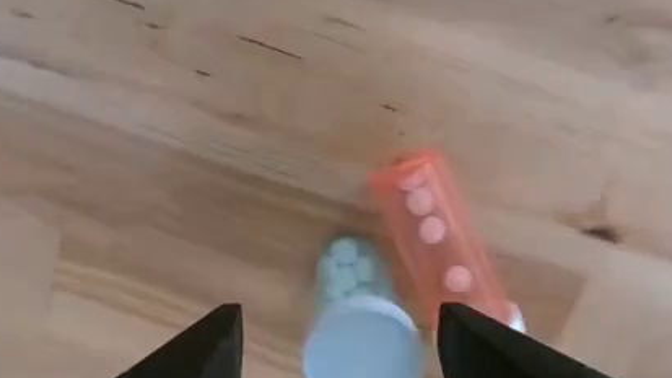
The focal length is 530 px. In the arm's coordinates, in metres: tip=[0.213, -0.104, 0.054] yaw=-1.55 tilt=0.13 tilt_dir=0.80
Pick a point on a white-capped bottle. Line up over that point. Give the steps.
White-capped bottle: pixel (360, 339)
Spot straight below the gripper: (349, 321)
Gap right in the image ≈ 0.002 m
Gap up in the image ≈ -0.003 m
Image right, in the arm's axes = (cos(yaw), sin(yaw)) = (cos(-1.55), sin(-1.55)) = (0.021, -1.000)
Image up, in the arm's axes = (-sin(yaw), cos(yaw)) = (1.000, 0.021)
Move = gap right × image right + gap up × image up = 0.002 × (0.021, -1.000) + (-0.003) × (1.000, 0.021) = (-0.003, -0.002) m
New position = tip + move = (0.213, -0.104) + (-0.003, -0.002) = (0.210, -0.106) m
Distance to move = √((-0.003)² + (-0.002)²) = 0.004 m
Lined up already (within 0.02 m)? 0.004 < 0.02, so yes
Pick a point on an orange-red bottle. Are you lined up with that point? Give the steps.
Orange-red bottle: pixel (438, 235)
Spot straight below the gripper: (349, 321)
Gap right in the image ≈ 0.028 m
Gap up in the image ≈ 0.001 m
Image right, in the arm's axes = (cos(yaw), sin(yaw)) = (cos(-1.55), sin(-1.55)) = (0.021, -1.000)
Image up, in the arm's axes = (-sin(yaw), cos(yaw)) = (1.000, 0.021)
Move = gap right × image right + gap up × image up = 0.028 × (0.021, -1.000) + 0.001 × (1.000, 0.021) = (0.002, -0.028) m
New position = tip + move = (0.213, -0.104) + (0.002, -0.028) = (0.215, -0.132) m
Distance to move = √(0.002² + (-0.028)²) = 0.028 m
Lined up (within 0.02 m)? 0.028 ≥ 0.02, so no
